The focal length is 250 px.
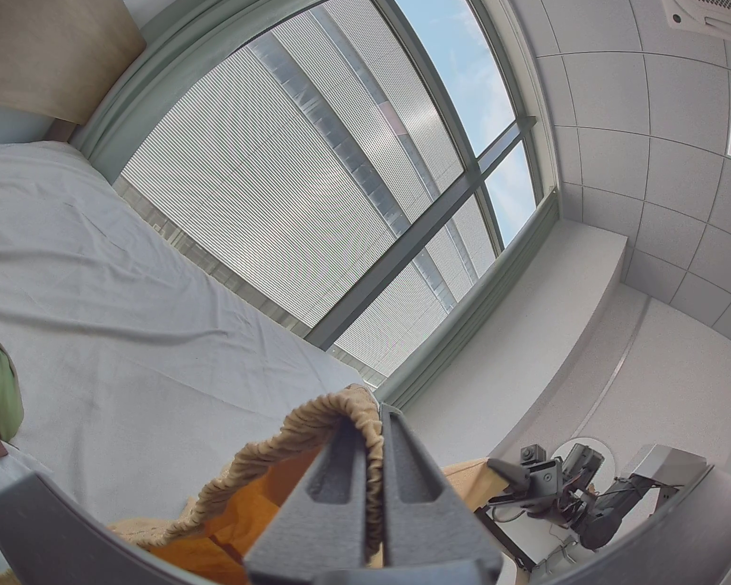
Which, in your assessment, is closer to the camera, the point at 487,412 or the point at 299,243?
the point at 299,243

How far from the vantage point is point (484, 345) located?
2017 millimetres

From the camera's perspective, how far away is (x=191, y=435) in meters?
0.339

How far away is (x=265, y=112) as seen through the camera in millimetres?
902

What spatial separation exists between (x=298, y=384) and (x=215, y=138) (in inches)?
42.35

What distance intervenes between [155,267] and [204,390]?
44.8cm

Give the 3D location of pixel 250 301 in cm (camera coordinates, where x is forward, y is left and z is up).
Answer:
(124.3, 61.3, -5.4)

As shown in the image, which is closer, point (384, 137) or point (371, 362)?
point (384, 137)

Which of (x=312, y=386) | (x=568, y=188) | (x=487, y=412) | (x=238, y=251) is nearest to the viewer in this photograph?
(x=312, y=386)

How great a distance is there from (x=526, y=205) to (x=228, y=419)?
2.817 m

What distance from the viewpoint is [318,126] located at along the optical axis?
41.27 inches

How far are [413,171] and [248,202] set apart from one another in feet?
3.303

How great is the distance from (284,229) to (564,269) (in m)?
2.456

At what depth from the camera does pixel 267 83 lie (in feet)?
2.765

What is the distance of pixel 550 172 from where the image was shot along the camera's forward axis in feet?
6.309

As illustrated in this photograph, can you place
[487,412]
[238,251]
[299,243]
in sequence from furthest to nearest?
[487,412] → [299,243] → [238,251]

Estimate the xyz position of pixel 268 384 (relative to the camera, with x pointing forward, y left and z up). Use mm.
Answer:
(699, 295, -282)

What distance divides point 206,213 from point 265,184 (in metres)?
0.305

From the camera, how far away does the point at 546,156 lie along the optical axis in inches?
71.36

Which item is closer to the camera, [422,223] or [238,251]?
[238,251]

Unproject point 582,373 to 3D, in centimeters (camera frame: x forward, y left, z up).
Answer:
(192.5, -220.2, -85.1)

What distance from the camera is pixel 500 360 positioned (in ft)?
6.123

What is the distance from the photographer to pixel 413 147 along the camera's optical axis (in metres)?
1.359
